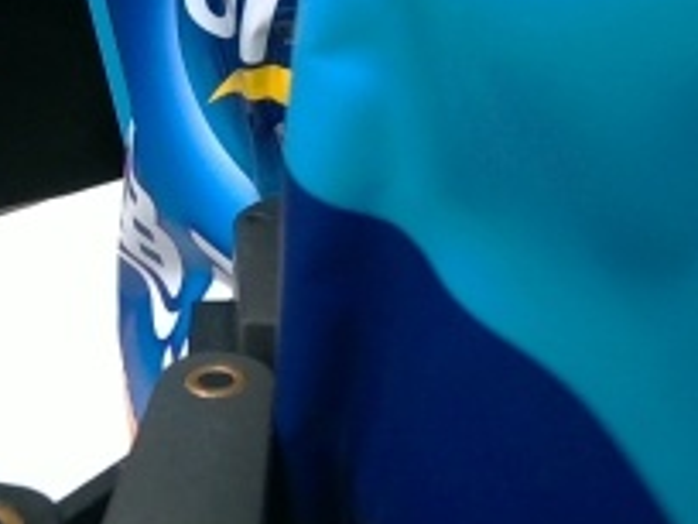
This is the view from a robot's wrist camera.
Estimate the camera's range to pixel (80, 422).
A. 763 mm B. 409 mm
-> B. 409 mm
Give an estimate of the distance between pixel (70, 241) and pixel (80, 422).
A. 91 mm B. 174 mm C. 47 mm
-> B. 174 mm
What's the distance from my viewpoint to pixel (70, 241)?
A. 934 mm B. 536 mm C. 1630 mm
-> B. 536 mm
how far pixel (32, 443) from pixel (100, 402)
A. 45 mm B. 30 mm C. 67 mm D. 101 mm
-> A. 45 mm
Let me know the depth of pixel (100, 402).
A. 424 mm B. 130 mm C. 234 mm D. 768 mm
-> A. 424 mm
Tell me how far into the scene pixel (32, 443) sits, measured from the camera.
A. 258 mm B. 394 mm
-> B. 394 mm
What's the camera depth reading for pixel (94, 309)?
A. 487 mm B. 894 mm
-> A. 487 mm
